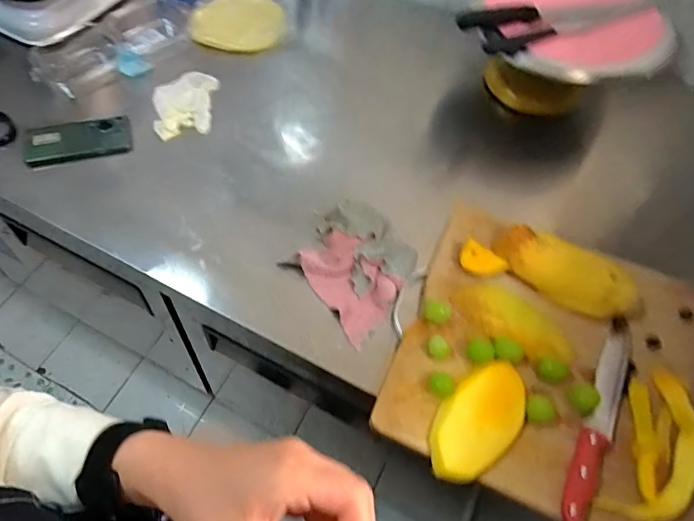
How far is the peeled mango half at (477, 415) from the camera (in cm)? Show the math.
Edge pixels: (520, 376), (432, 472)
True size ≈ 14.2 cm
Size in pixels = sqrt((520 - 432)^2 + (472 - 376)^2) = 130 px
Focal length ≈ 470 px
Depth = focal length * true size / size in pixels = 470 * 14.2 / 130 = 51.3 cm
